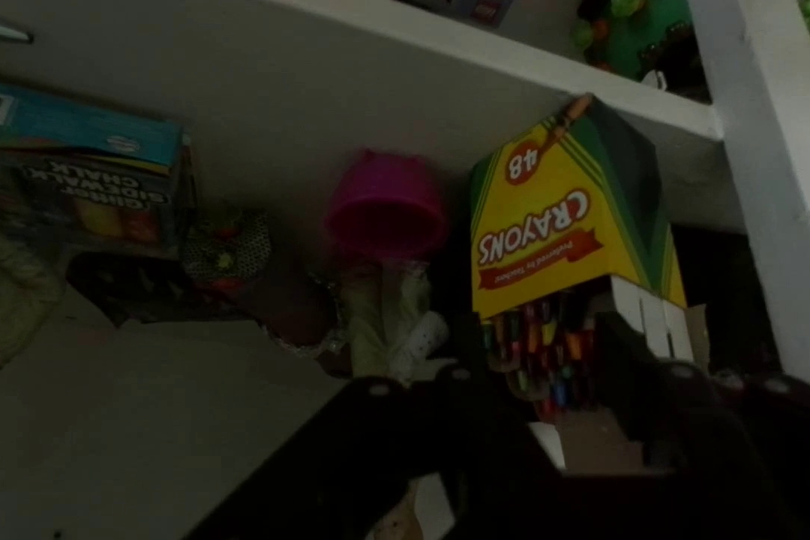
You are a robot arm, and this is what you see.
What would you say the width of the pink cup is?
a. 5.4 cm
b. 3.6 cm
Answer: a
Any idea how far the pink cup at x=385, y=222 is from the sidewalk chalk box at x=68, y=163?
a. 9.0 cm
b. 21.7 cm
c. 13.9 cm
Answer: c
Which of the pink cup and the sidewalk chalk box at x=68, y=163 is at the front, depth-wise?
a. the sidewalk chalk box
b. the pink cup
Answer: a
